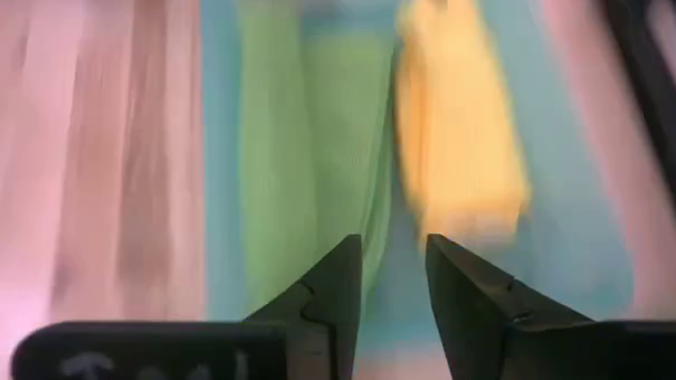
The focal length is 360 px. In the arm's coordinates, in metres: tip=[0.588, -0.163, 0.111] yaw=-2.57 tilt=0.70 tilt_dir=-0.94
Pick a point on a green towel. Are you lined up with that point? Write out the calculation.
Green towel: pixel (307, 150)
Going straight down, the gripper lands at: (382, 280)
Offset right in the picture ~ -0.048 m
Offset up in the picture ~ 0.081 m
Picture right, in the arm's axes = (cos(yaw), sin(yaw)) = (cos(-2.57), sin(-2.57)) = (-0.841, -0.541)
Picture up, in the arm's axes = (-sin(yaw), cos(yaw)) = (0.541, -0.841)
Move = offset right * picture right + offset up * picture up = -0.048 * (-0.841, -0.541) + 0.081 * (0.541, -0.841) = (0.084, -0.042) m
Goal = tip + move = (0.588, -0.163) + (0.084, -0.042) = (0.672, -0.205) m
Length of the move = sqrt(0.084**2 + (-0.042)**2) = 0.094 m
Lined up (within 0.02 m)? 0.094 >= 0.02, so no
